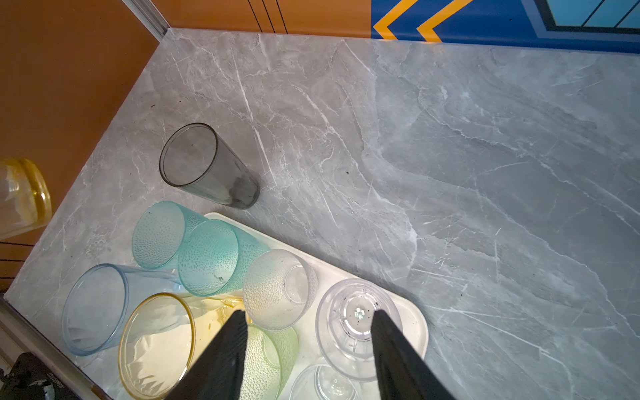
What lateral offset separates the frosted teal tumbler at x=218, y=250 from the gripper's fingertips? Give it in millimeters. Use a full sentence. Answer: For the fingers to line up with the frosted teal tumbler at x=218, y=250, the hand should shift 102 mm to the left.
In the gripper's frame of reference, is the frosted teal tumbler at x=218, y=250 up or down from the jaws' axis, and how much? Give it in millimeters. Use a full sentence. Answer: The up/down move of the end effector in its own frame that lines it up with the frosted teal tumbler at x=218, y=250 is 79 mm down.
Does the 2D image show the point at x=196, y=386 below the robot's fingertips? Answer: Yes.
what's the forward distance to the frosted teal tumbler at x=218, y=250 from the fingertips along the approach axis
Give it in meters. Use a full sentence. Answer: Along the gripper's pointing direction, the frosted teal tumbler at x=218, y=250 lies ahead of the fingertips by 0.136 m.
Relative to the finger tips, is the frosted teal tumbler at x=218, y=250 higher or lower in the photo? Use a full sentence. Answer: In the photo, the frosted teal tumbler at x=218, y=250 appears higher than the finger tips.
